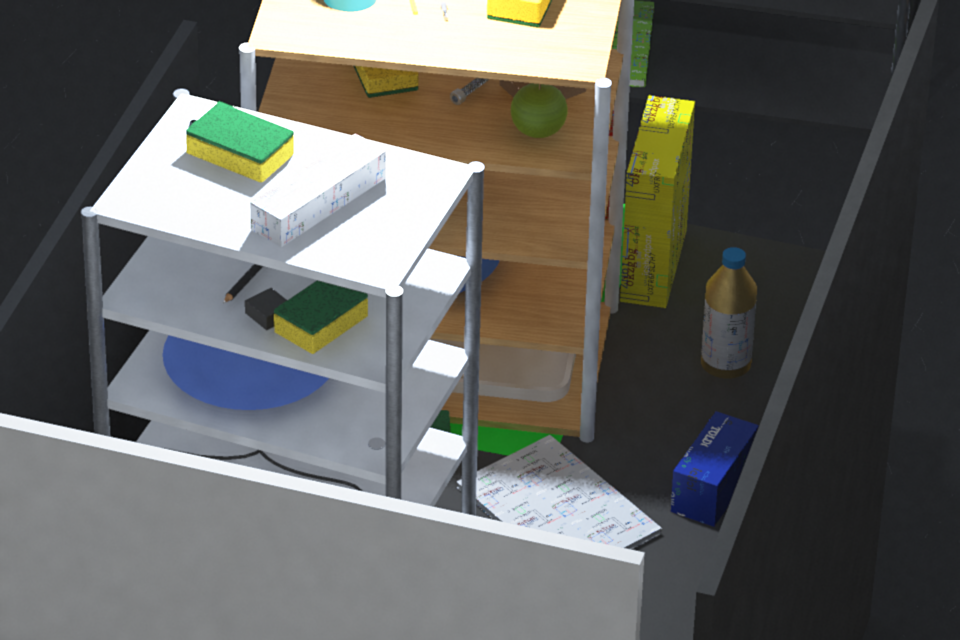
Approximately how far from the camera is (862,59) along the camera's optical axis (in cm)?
685.8

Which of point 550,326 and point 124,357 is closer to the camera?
point 550,326

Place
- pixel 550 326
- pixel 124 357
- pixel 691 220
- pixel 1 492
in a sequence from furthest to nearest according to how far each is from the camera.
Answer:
pixel 691 220 → pixel 124 357 → pixel 550 326 → pixel 1 492

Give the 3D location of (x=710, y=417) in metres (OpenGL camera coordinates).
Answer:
(0.302, -0.128, -5.070)

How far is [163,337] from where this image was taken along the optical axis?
4.71 metres

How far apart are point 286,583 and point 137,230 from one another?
0.45 metres

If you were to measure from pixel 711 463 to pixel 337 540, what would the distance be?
77.1 centimetres

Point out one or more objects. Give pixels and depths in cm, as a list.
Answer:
- pen (242, 282): 456.1 cm

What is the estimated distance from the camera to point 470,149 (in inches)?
188.91

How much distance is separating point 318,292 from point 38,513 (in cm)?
42.0

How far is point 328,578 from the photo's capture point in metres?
4.31

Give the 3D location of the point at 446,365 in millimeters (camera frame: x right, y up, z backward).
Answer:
(-41, -55, -4683)

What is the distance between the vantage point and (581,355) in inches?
202.59

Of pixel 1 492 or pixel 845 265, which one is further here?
pixel 845 265

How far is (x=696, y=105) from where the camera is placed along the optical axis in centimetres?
674.0

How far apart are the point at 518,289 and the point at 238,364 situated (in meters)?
0.50

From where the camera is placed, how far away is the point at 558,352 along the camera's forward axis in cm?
514.5

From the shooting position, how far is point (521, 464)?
4.97m
